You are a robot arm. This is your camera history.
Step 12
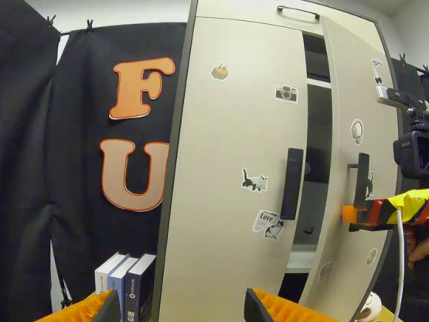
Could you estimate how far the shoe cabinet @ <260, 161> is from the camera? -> 47.5 cm
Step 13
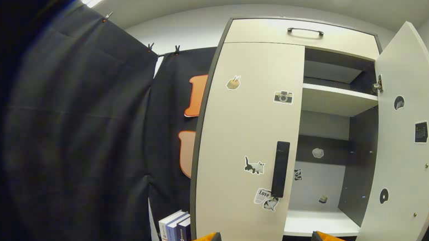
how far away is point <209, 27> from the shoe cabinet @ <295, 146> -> 130.4 cm
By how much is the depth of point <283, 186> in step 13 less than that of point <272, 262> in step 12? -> 11.5 cm
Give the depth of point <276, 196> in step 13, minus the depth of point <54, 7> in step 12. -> -59.5 cm
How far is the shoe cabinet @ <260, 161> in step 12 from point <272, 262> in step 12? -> 23.9 cm
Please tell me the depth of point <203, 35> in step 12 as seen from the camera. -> 49.1 cm
